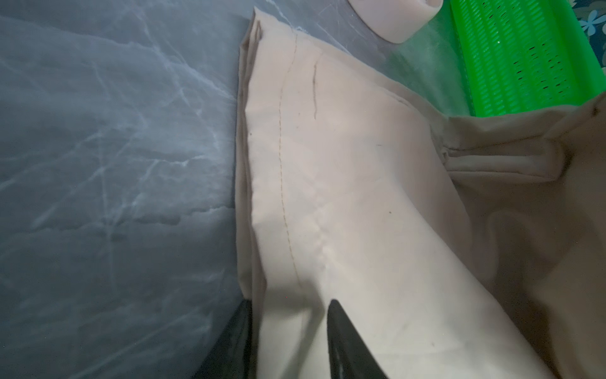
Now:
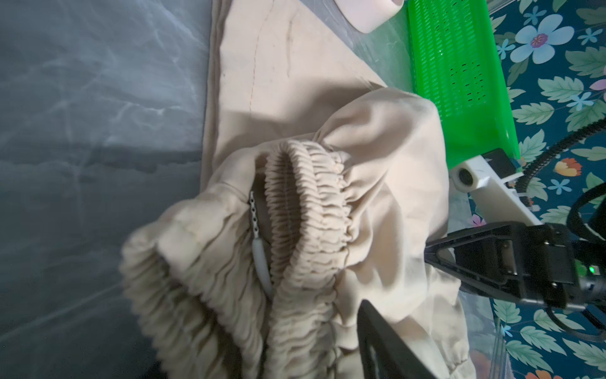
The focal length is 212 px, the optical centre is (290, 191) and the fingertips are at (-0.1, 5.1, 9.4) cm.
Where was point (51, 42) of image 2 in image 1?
[93, 118]
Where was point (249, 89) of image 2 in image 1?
[276, 141]
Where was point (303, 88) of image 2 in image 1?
[333, 126]
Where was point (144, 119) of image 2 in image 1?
[170, 173]
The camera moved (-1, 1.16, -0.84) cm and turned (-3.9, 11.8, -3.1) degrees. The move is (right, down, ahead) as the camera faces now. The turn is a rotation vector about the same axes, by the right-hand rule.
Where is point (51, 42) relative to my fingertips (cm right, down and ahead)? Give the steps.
Match in image 1: (93, 118)
Lens distortion: small
With the camera's turn undone = (93, 118) rotated by (3.9, -11.8, 3.1) degrees = (-13, 63)
Parallax in x = -13 - 51 = -64 px
Pixels from centre = -13 - 290 = -303 px
Depth = (focal length * move right - pixels from centre * move ahead) / parallax = (212 * (-1) - (-303) * (-0.84)) / (-64) = (-212 - 254.52) / (-64) = -466.52 / (-64) = 7.3 cm
Right of the camera: about -8.3 cm
Down from the camera: about -4.8 cm
Offset = (right, down, depth) - fingertips = (-8.3, -4.8, 7.3) - (-0.1, 5.1, 9.4) = (-8.2, -9.9, -2.1) cm
Is that point where the fingertips would close? no
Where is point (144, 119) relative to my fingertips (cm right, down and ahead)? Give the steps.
Match in image 1: (170, 173)
Lens distortion: small
With the camera's turn undone = (170, 173) rotated by (3.9, -11.8, 3.1) degrees = (104, 145)
Parallax in x = 104 - 144 = -40 px
Pixels from centre = 104 - 290 = -186 px
Depth = (focal length * move right - pixels from centre * move ahead) / parallax = (212 * (-1) - (-186) * (-0.84)) / (-40) = (-212 - 156.24) / (-40) = -368.24 / (-40) = 9.2 cm
Right of the camera: about -6.3 cm
Down from the camera: about -2.9 cm
Offset = (right, down, depth) - fingertips = (-6.3, -2.9, 9.2) - (-0.1, 5.1, 9.4) = (-6.2, -8.0, -0.2) cm
Is that point where the fingertips would close? no
